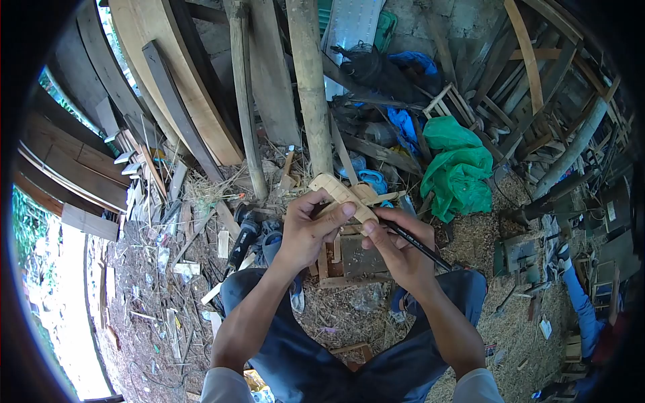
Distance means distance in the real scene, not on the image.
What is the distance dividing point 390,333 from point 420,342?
1.494ft

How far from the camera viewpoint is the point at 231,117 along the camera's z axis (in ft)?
2.889

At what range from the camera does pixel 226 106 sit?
0.834 metres

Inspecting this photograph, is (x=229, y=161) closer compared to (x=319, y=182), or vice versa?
(x=319, y=182)

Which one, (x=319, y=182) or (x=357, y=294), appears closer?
(x=319, y=182)

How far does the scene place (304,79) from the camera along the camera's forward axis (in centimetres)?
50.8

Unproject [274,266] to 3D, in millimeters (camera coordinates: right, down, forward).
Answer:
(-74, 78, 257)

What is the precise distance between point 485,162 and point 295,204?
77.4 centimetres

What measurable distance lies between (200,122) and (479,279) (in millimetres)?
1054

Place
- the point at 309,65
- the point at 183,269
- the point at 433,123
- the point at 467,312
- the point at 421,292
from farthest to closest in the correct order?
the point at 183,269, the point at 433,123, the point at 309,65, the point at 467,312, the point at 421,292

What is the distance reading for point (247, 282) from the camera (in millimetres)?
334

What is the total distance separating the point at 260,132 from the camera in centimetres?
96.5

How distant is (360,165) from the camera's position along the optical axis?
32.89 inches

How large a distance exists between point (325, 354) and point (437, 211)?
23.86 inches

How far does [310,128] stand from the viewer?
649 mm

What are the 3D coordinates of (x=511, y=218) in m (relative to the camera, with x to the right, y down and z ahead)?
(0.810, 0.049, 0.662)

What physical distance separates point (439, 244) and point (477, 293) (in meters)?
0.509

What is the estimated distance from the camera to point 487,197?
0.666m

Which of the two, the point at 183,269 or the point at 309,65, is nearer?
the point at 309,65

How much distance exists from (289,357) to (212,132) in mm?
871

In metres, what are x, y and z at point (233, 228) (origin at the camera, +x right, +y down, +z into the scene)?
(-0.426, 0.094, 0.835)

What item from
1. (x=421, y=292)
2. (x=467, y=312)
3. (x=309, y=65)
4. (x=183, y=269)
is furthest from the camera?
(x=183, y=269)

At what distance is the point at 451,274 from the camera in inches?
13.42
